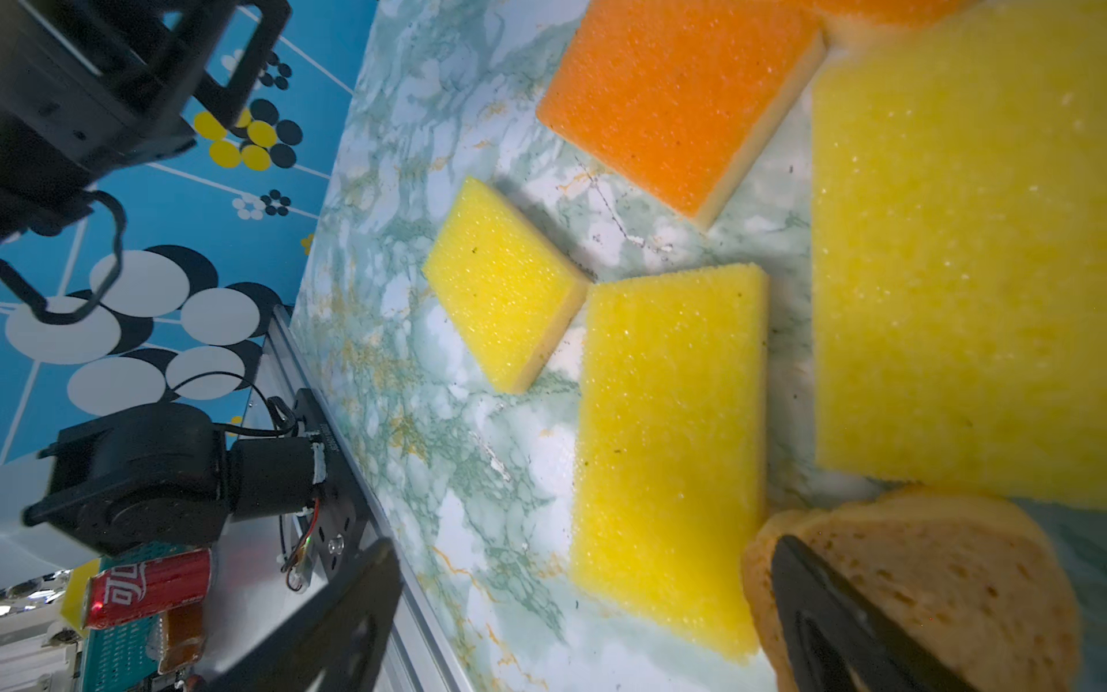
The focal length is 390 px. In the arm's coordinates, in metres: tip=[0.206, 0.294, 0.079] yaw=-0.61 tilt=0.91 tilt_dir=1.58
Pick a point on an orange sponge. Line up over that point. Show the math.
Orange sponge: pixel (678, 82)
Where the gripper would land: (662, 525)
Offset right in the picture ≈ 0.018 m
Offset up in the picture ≈ 0.158 m
Picture right, in the arm's axes = (cos(yaw), sin(yaw)) = (cos(-0.61), sin(-0.61)) = (0.820, -0.573)
Picture up, in the arm's axes = (-sin(yaw), cos(yaw)) = (0.573, 0.820)
Move = offset right × picture right + offset up × picture up = 0.018 × (0.820, -0.573) + 0.158 × (0.573, 0.820) = (0.105, 0.119) m
Target = tip + move = (0.206, 0.294) + (0.105, 0.119) = (0.311, 0.413) m
Distance to move = √(0.105² + 0.119²) = 0.159 m
Already lined up (within 0.02 m)? 0.159 ≥ 0.02, so no
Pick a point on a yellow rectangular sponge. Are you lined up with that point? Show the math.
Yellow rectangular sponge: pixel (959, 138)
Where the gripper would land: (662, 525)
Offset right in the picture ≈ 0.089 m
Offset up in the picture ≈ 0.099 m
Picture right, in the arm's axes = (cos(yaw), sin(yaw)) = (cos(-0.61), sin(-0.61)) = (0.820, -0.573)
Picture up, in the arm's axes = (-sin(yaw), cos(yaw)) = (0.573, 0.820)
Move = offset right × picture right + offset up × picture up = 0.089 × (0.820, -0.573) + 0.099 × (0.573, 0.820) = (0.130, 0.030) m
Target = tip + move = (0.206, 0.294) + (0.130, 0.030) = (0.336, 0.324) m
Distance to move = √(0.130² + 0.030²) = 0.133 m
Lined up (within 0.02 m)? 0.133 ≥ 0.02, so no
